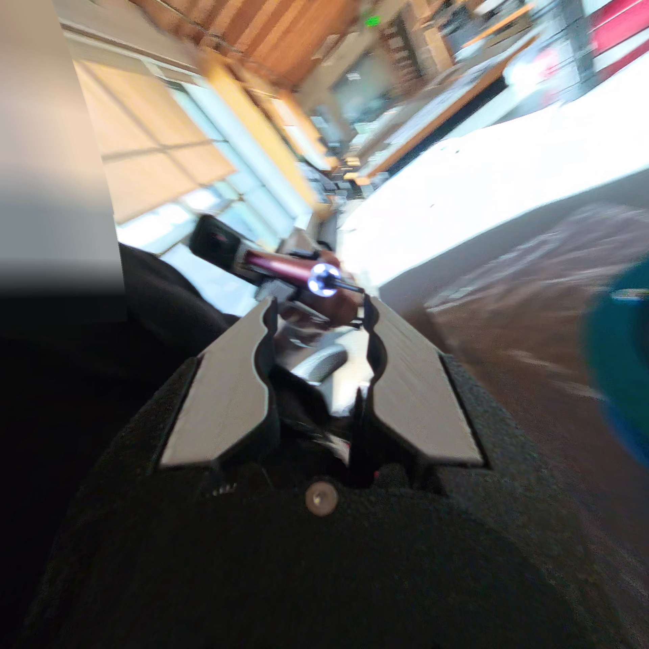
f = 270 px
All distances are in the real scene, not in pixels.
dist the spot at pixel (x=245, y=271) to the spot at pixel (x=248, y=132)? Answer: 5064 millimetres
dist the screwdriver at (x=281, y=270) to the spot at pixel (x=522, y=115)? Answer: 609 millimetres
dist the spot at pixel (x=193, y=407) to the spot at pixel (x=405, y=274)? Answer: 369 millimetres
dist the spot at pixel (x=154, y=232) to the spot at pixel (x=154, y=185)? Answer: 351 millimetres
What's the camera's distance to the screwdriver at (x=281, y=270)? Answer: 192 millimetres
Between the spot at pixel (x=154, y=232) and the spot at pixel (x=248, y=132), what's closest to the camera? Answer: The spot at pixel (x=154, y=232)
Along the viewing direction, how far away is the spot at pixel (x=245, y=271)? Answer: 310 millimetres
What's the z-distance of the spot at pixel (x=193, y=407) from the camera? Answer: 74 millimetres
